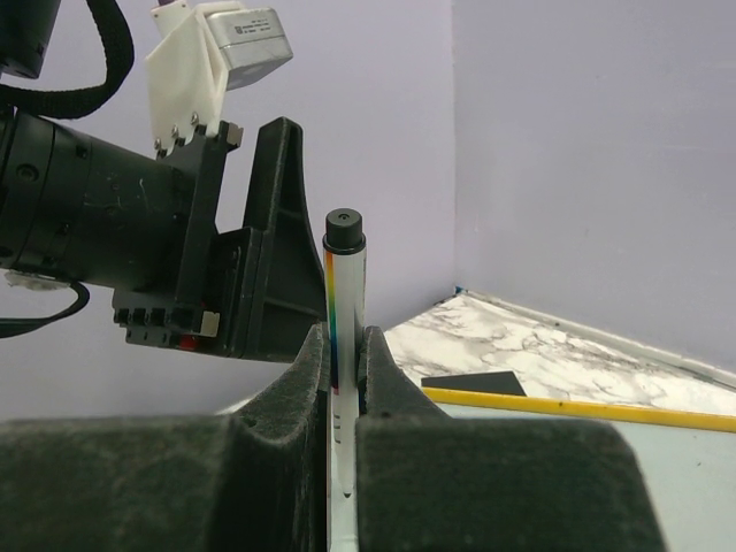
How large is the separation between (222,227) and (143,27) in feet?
0.64

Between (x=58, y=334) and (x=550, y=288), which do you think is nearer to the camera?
(x=58, y=334)

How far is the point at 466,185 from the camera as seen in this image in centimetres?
70.3

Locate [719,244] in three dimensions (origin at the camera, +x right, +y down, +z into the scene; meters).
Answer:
(0.370, -0.037, 0.473)

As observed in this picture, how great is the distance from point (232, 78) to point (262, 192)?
0.188 ft

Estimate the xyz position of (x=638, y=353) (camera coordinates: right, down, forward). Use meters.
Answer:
(0.328, 0.091, 0.548)

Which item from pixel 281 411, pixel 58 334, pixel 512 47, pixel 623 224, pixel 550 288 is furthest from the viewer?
pixel 550 288

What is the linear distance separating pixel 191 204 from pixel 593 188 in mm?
522

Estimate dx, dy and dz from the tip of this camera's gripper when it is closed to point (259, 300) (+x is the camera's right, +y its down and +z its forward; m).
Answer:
(-0.037, -0.011, 0.024)

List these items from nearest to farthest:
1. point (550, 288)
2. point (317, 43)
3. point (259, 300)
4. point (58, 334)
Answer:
point (259, 300), point (58, 334), point (317, 43), point (550, 288)

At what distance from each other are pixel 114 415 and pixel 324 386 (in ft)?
1.49

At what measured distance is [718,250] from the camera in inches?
18.72

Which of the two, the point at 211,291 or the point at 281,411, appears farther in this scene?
the point at 211,291

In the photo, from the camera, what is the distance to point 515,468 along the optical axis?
32 mm

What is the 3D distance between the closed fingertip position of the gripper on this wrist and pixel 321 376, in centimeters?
4.8

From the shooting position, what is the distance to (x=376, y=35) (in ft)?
1.80

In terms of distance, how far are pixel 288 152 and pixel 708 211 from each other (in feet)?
1.59

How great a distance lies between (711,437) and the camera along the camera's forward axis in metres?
0.16

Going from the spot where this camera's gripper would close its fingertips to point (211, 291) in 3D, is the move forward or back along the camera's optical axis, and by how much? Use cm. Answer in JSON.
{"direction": "forward", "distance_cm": 3.1}

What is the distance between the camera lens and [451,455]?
3.2 centimetres

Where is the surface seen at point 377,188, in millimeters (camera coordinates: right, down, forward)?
(8, -124, 613)

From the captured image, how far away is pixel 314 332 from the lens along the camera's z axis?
0.14 metres

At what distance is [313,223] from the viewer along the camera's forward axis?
0.56 m

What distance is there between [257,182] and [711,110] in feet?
1.58

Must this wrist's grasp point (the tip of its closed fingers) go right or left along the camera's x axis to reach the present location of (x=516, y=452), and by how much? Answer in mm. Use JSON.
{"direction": "right", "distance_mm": 16}

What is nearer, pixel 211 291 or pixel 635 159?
pixel 211 291

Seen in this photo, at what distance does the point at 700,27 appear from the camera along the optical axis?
43.0cm
